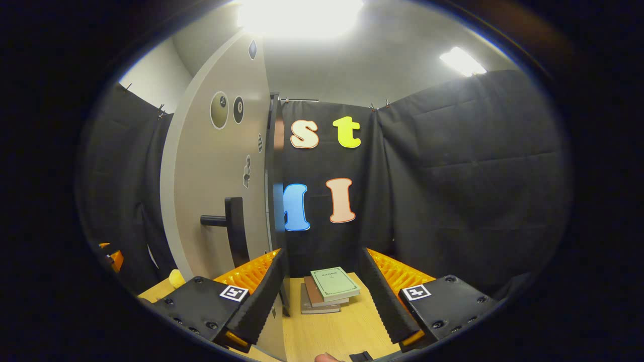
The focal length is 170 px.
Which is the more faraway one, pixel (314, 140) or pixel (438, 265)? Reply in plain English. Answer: Pixel (314, 140) is more distant.
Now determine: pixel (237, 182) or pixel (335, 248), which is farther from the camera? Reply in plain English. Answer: That's pixel (335, 248).
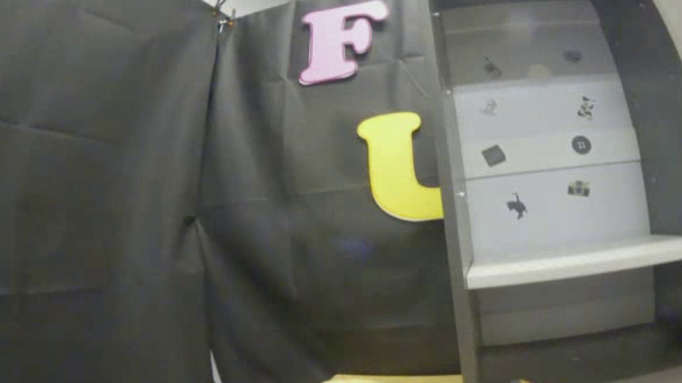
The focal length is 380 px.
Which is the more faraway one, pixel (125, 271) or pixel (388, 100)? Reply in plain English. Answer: Pixel (388, 100) is more distant.
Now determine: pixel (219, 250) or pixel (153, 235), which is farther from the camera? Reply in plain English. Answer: That's pixel (219, 250).
